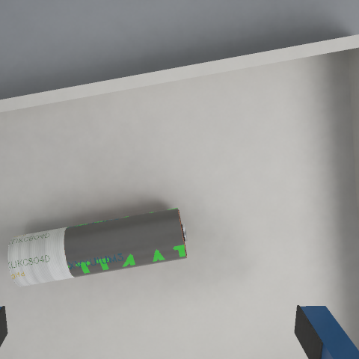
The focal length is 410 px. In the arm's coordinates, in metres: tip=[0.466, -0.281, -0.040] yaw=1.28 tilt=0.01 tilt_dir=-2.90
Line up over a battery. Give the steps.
Battery: pixel (97, 248)
Going straight down, the gripper lands at: (151, 277)
Error right in the image ≈ -0.021 m
Error up in the image ≈ 0.024 m
Image right, in the arm's axes = (cos(yaw), sin(yaw)) = (cos(1.28), sin(1.28)) = (0.287, 0.958)
Image up, in the arm's axes = (-sin(yaw), cos(yaw)) = (-0.958, 0.287)
Move = error right × image right + error up × image up = -0.021 × (0.287, 0.958) + 0.024 × (-0.958, 0.287) = (-0.029, -0.013) m
Target = tip + move = (0.466, -0.281) + (-0.029, -0.013) = (0.437, -0.294) m
Length of the move = √((-0.029)² + (-0.013)²) = 0.032 m
Lined up already (within 0.02 m)? 0.032 ≥ 0.02, so no
